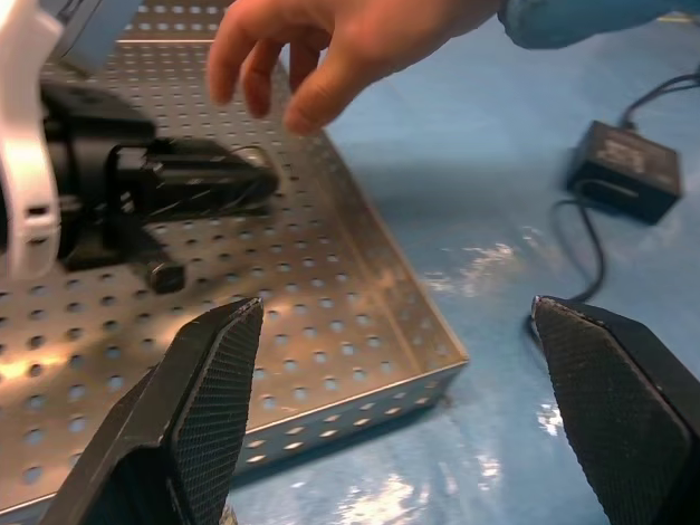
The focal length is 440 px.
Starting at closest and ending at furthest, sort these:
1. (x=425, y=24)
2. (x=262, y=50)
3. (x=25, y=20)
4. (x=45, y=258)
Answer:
(x=25, y=20) < (x=45, y=258) < (x=425, y=24) < (x=262, y=50)

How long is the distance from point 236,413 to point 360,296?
168 millimetres

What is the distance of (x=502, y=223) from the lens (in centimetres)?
32.5

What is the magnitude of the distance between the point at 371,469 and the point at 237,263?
0.427ft

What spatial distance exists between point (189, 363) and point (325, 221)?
0.216 m

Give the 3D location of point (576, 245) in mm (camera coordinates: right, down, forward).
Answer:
(166, -13, 321)

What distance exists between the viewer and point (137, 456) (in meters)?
0.057

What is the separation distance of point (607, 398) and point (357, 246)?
0.201 metres

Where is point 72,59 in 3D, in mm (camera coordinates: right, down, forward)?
(-97, -71, 151)

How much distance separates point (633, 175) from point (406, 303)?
237 mm

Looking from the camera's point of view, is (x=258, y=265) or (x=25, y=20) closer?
(x=25, y=20)

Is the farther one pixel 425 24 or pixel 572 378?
pixel 425 24

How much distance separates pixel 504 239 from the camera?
31.3 centimetres

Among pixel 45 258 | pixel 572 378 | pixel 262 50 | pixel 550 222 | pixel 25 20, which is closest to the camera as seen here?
pixel 572 378

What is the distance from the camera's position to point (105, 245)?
0.584 feet

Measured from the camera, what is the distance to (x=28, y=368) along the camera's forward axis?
19.5cm

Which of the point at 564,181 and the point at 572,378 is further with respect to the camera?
the point at 564,181

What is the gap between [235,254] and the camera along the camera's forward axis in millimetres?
255

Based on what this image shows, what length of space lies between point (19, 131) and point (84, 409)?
0.393 feet

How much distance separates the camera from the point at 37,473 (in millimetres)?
169

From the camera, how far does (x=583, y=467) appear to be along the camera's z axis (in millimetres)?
82

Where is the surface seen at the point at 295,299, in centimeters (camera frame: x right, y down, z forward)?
(-3.0, 2.1, 24.1)

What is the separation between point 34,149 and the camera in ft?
0.443
